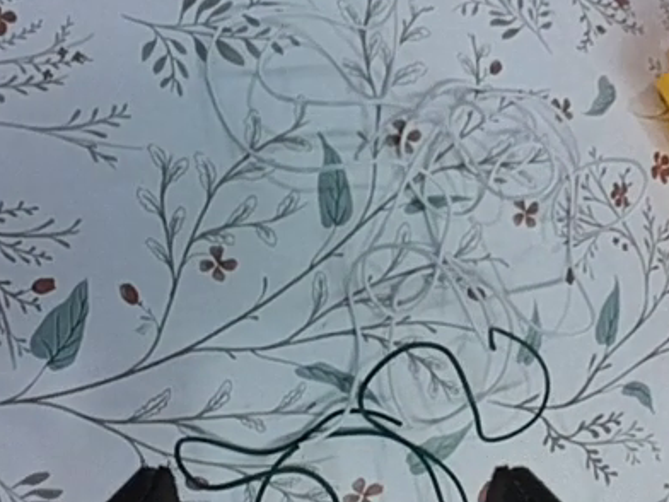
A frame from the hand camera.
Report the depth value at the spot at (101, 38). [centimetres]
I'd estimate 19.6 cm.
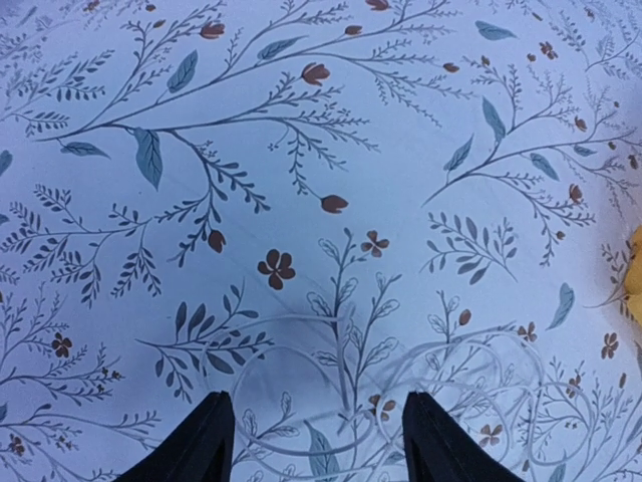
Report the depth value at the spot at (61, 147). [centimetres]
I'd estimate 16.3 cm.
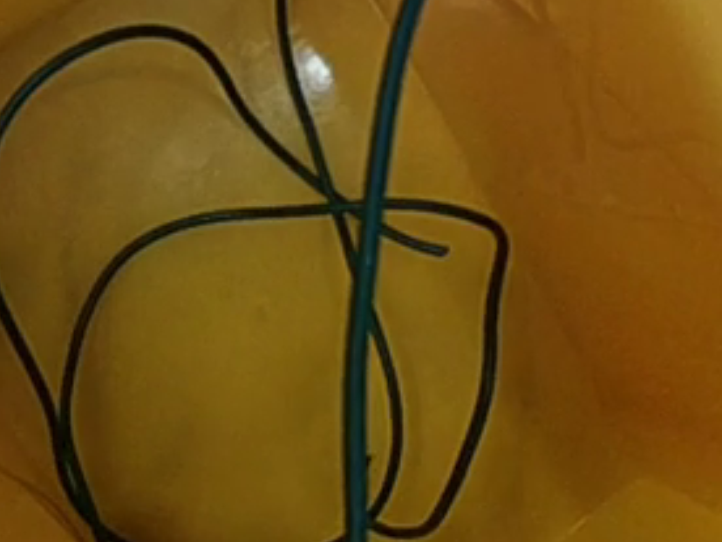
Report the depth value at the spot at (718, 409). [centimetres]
I'd estimate 13.6 cm.
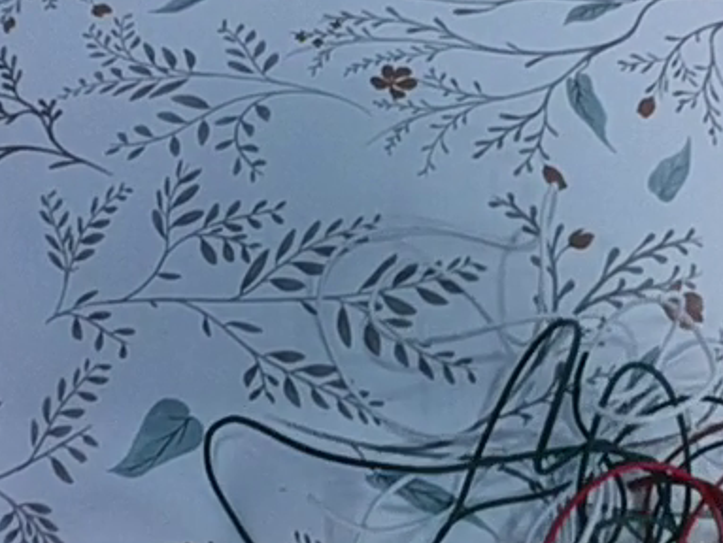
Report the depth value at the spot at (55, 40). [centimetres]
I'd estimate 23.0 cm.
